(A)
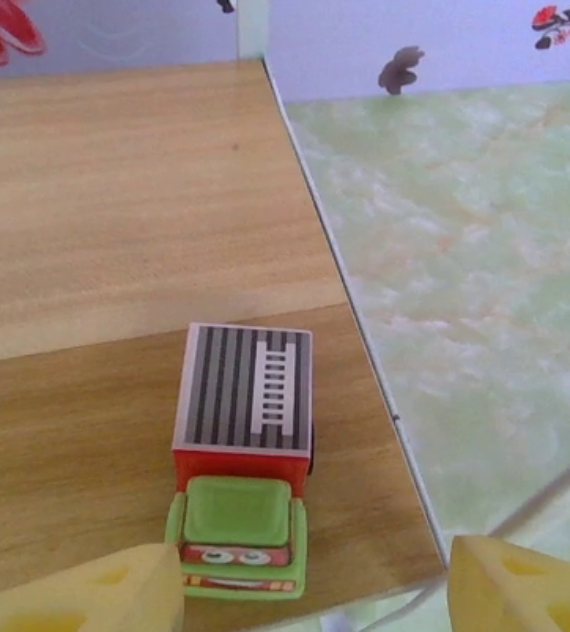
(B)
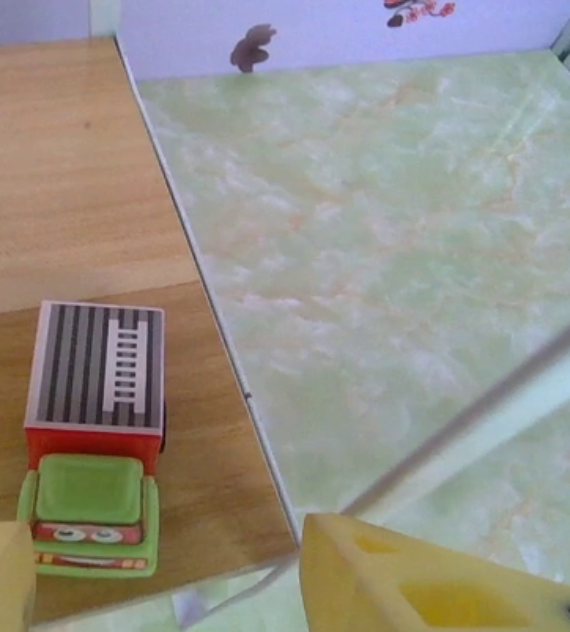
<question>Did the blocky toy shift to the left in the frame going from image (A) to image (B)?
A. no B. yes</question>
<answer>B. yes</answer>
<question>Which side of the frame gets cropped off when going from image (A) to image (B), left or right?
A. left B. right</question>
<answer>A. left</answer>
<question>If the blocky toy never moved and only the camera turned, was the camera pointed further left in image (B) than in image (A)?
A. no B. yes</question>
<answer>A. no</answer>
